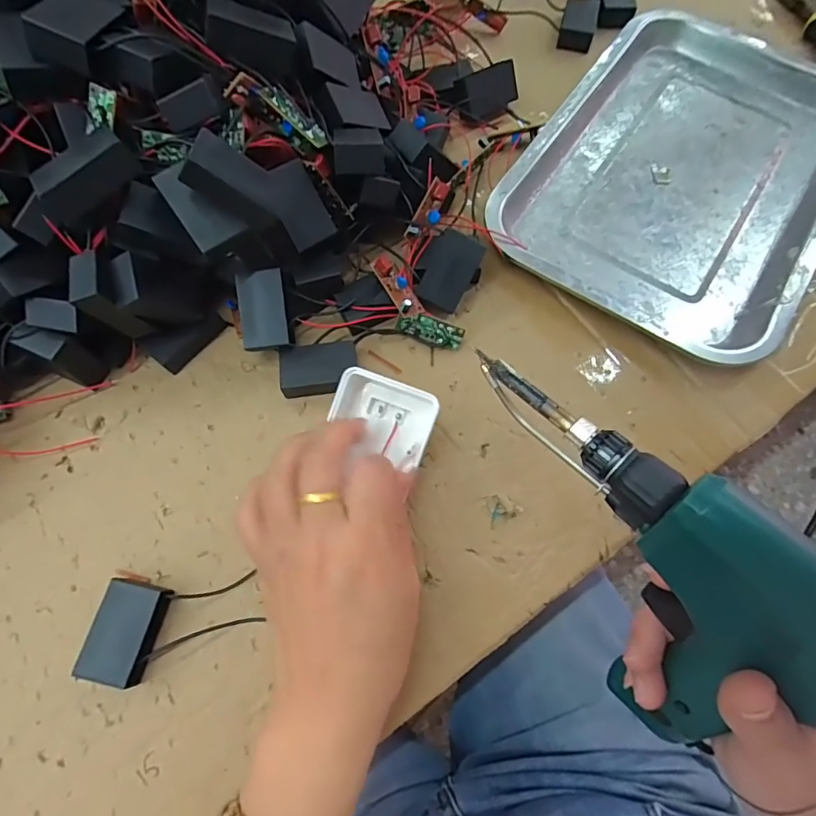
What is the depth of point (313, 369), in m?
0.305
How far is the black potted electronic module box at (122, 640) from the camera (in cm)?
25.7
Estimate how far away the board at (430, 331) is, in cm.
32.2
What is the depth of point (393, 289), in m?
0.305
